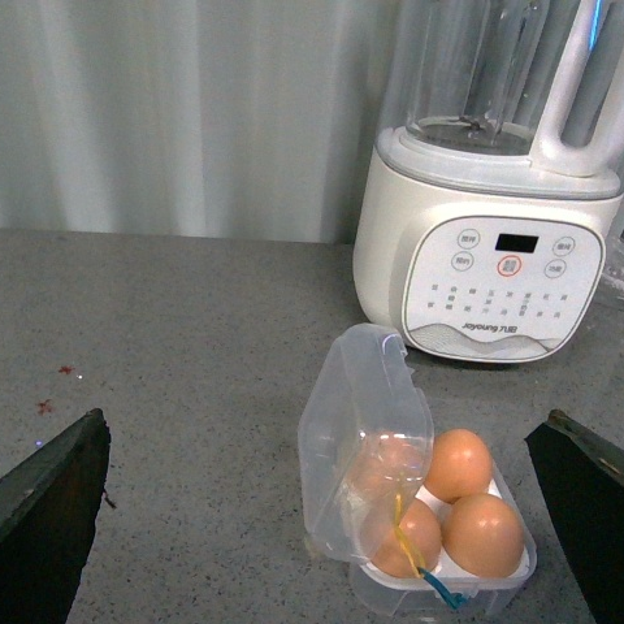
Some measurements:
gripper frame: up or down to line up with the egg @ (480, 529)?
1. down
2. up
1.
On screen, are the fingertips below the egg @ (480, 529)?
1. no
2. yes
1.
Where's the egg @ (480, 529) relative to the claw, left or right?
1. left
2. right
2.
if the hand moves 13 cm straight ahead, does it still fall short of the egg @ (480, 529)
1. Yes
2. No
2.
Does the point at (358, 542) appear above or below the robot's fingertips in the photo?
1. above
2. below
2.
